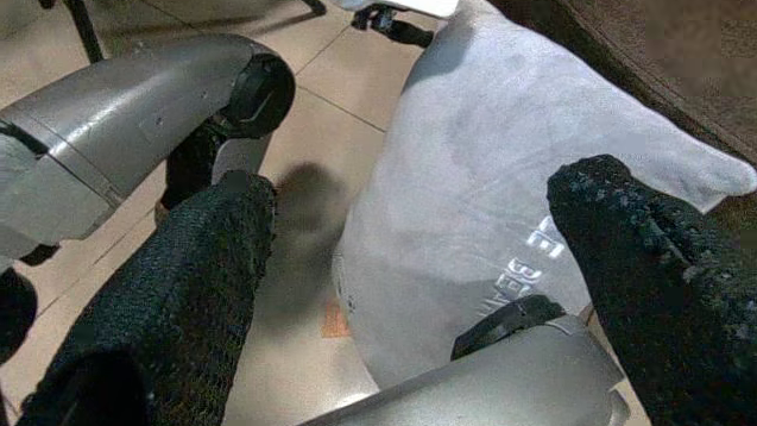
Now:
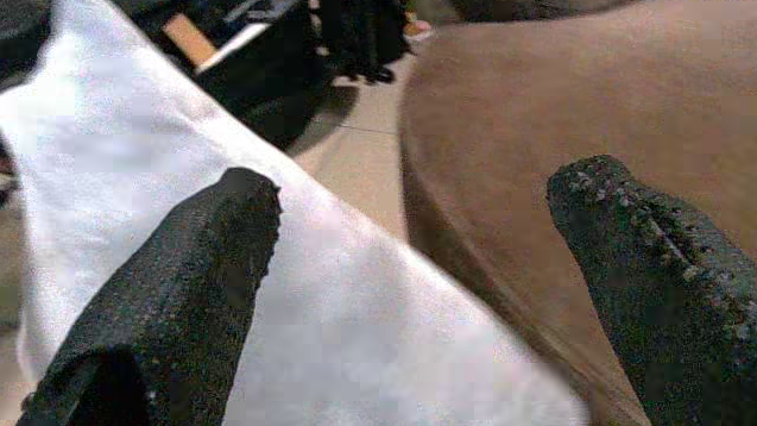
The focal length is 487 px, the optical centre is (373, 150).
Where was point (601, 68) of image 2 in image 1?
out of view
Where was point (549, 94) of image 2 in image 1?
out of view
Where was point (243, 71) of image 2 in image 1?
out of view
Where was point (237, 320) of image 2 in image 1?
on the gripper
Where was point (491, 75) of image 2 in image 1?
out of view
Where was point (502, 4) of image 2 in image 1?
out of view
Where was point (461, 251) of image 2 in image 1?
out of view
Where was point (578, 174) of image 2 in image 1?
on the gripper
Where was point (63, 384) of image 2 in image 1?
on the gripper
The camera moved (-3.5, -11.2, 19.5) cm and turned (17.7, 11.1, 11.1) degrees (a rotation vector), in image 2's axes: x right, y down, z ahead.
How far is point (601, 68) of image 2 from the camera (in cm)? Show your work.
Match in image 1: out of view, so can't triangulate
Estimated depth ≈ 32.6 cm
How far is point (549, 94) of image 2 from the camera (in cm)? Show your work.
Match in image 1: out of view, so can't triangulate
Estimated depth ≈ 31.5 cm
